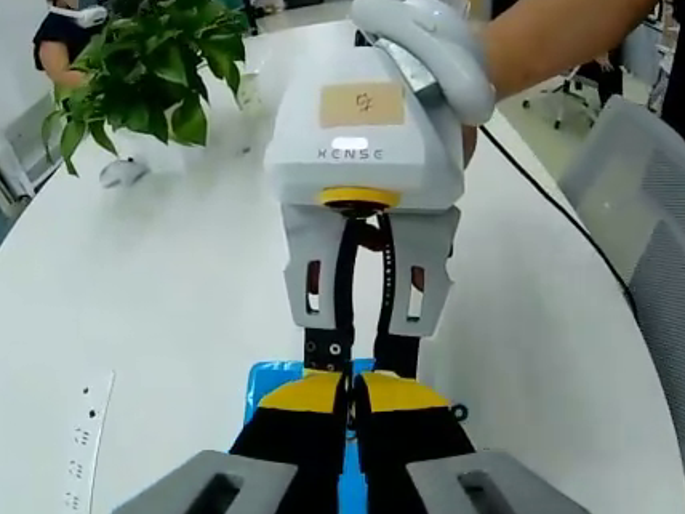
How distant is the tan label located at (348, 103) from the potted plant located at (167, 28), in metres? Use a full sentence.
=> The segment joining the potted plant located at (167, 28) and the tan label located at (348, 103) has a length of 0.500m.
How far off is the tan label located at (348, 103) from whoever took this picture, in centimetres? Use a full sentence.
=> The tan label located at (348, 103) has a depth from the camera of 9.7cm.
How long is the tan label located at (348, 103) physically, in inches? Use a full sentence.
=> Measured end to end, the tan label located at (348, 103) is approximately 1.0in.
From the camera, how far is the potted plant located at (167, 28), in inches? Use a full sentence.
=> Looking through the camera, the potted plant located at (167, 28) is about 16.1in away.
